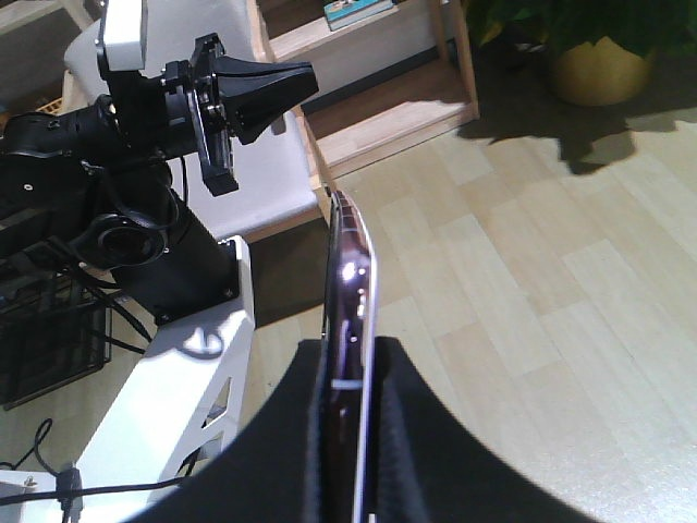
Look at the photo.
farthest of the pale wooden shelf at pixel (382, 116) and the spot at pixel (164, 298): pale wooden shelf at pixel (382, 116)
the phone at pixel (356, 272) or the potted plant at pixel (596, 62) in front: phone
the spot at pixel (604, 215) vs the spot at pixel (459, 82) closest: spot at pixel (604, 215)
3D distance between the spot at pixel (604, 215) and the potted plant at pixel (596, 62) (meters): 0.45
